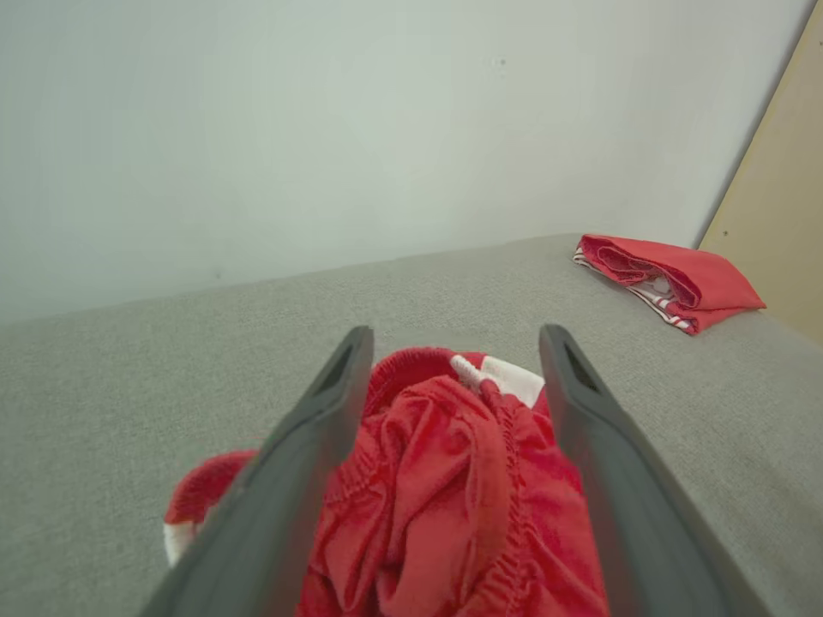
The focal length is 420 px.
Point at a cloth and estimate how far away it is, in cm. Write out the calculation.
Pixel: (685, 281)
Edges: (589, 235), (738, 312)
Size in pixels = √((738 - 589)² + (312 - 235)²) = 168 px
Physical size ≈ 17.4 cm
Distance = focal length · physical size / size in pixels = 420 · 17.4 / 168 = 43.5 cm
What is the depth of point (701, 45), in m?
0.80
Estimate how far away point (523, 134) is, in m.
0.68
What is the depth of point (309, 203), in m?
0.55
